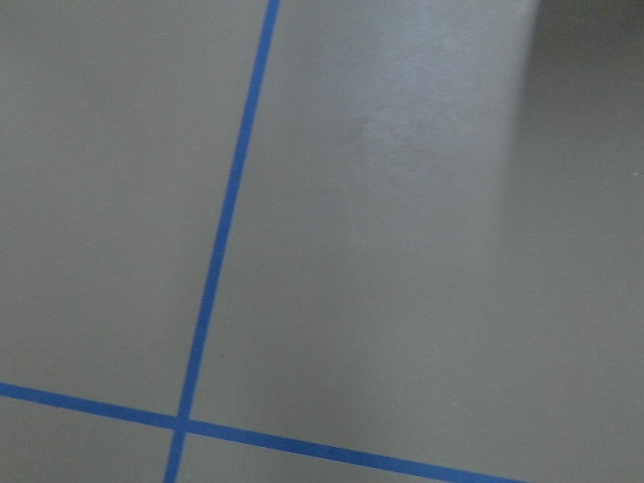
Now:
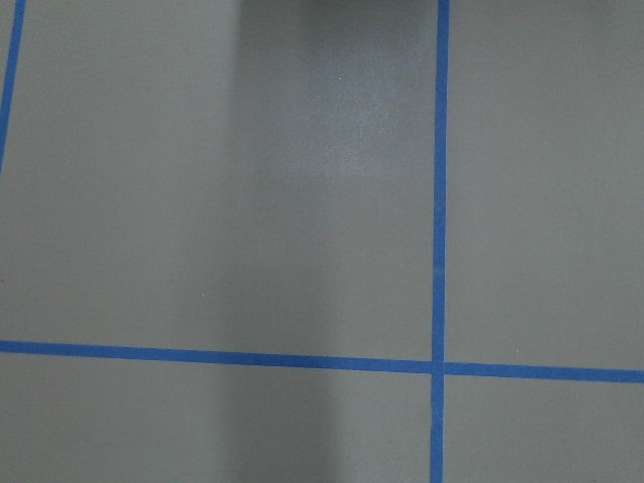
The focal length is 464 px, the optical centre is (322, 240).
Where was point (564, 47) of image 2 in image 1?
out of view
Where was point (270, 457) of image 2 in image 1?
out of view
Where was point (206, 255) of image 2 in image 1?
[463, 359]
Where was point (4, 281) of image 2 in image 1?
[228, 358]
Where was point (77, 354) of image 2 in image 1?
[308, 453]
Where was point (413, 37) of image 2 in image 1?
out of view
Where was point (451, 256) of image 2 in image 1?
out of view
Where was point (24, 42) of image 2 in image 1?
[264, 85]
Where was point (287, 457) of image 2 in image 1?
out of view
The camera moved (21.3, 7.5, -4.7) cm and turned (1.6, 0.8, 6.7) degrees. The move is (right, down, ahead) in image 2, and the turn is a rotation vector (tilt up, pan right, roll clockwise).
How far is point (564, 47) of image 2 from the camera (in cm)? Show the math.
Same point in image 1: out of view, so can't triangulate
Estimated depth: about 40.8 cm
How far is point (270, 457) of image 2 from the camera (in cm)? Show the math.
Same point in image 1: out of view, so can't triangulate
Estimated depth: about 37.7 cm
